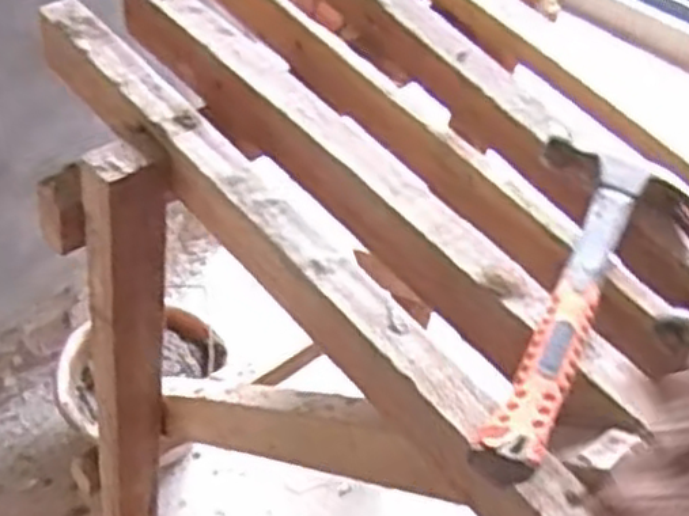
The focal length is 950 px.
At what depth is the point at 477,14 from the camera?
3.056ft

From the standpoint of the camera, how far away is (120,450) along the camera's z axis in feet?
3.18

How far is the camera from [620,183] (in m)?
0.71

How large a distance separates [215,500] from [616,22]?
1.42 m

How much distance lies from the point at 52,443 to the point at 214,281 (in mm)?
424

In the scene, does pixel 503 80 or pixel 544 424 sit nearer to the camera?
pixel 544 424

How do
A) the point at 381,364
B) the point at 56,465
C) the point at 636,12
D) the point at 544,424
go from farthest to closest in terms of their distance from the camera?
the point at 636,12, the point at 56,465, the point at 381,364, the point at 544,424

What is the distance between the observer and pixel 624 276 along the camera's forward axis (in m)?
0.67

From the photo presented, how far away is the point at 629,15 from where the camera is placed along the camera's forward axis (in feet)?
7.03

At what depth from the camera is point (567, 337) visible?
1.975 ft

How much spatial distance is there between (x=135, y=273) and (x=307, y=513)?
0.74m

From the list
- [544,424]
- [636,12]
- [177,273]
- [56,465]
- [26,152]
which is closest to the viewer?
[544,424]

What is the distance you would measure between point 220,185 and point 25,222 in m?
0.60

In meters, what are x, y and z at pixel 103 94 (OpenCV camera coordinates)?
(-0.193, -0.131, 0.760)

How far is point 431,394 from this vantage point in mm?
597

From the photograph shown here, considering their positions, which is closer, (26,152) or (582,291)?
(582,291)

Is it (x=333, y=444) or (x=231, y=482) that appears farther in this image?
(x=231, y=482)

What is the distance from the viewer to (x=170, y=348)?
140.7cm

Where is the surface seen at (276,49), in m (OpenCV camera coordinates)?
(-0.060, -0.185, 0.846)

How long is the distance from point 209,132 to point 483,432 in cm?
32.1

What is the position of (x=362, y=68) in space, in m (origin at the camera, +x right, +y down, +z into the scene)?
(0.015, -0.159, 0.801)

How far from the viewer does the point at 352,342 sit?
2.084 feet

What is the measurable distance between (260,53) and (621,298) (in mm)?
359
